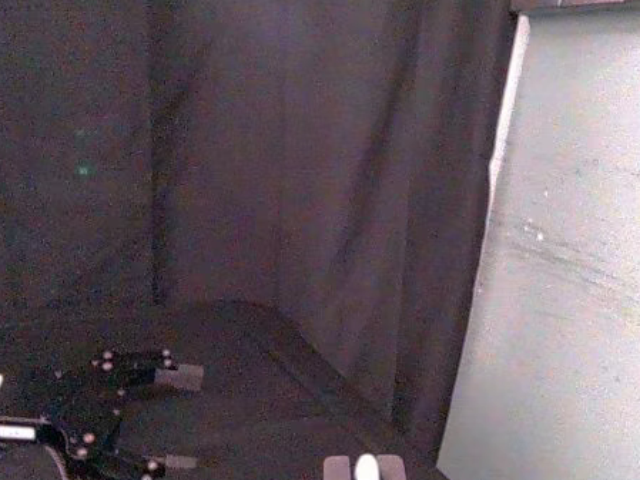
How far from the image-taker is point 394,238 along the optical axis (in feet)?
2.824

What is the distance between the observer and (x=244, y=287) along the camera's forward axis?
86.4 centimetres

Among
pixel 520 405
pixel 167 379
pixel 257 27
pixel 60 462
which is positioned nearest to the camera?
pixel 60 462

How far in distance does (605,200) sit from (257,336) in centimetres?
48.0

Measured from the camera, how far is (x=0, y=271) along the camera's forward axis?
0.741 metres

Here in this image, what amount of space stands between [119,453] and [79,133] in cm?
49.4

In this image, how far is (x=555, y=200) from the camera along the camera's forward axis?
75.0 cm

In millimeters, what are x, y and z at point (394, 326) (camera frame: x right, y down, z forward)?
(119, 140, 895)

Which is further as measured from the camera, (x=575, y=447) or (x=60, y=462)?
(x=575, y=447)

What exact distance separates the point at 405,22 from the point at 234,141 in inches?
11.25

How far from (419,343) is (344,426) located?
33.0 cm

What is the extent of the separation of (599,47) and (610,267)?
270 millimetres

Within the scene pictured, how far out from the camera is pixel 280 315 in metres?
0.852

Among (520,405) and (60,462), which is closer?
(60,462)

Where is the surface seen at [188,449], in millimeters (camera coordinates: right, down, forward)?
(-122, 195, 512)

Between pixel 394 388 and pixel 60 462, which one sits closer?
pixel 60 462

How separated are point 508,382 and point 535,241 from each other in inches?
8.47

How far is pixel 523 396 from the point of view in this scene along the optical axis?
2.614 feet

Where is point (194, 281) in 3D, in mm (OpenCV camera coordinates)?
(-187, 63, 840)

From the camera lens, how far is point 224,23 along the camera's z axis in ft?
2.401

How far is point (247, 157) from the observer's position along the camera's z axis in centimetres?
79.6

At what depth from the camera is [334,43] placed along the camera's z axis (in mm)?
769

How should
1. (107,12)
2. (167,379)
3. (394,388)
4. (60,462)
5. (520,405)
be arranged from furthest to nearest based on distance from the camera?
(394,388)
(520,405)
(107,12)
(167,379)
(60,462)
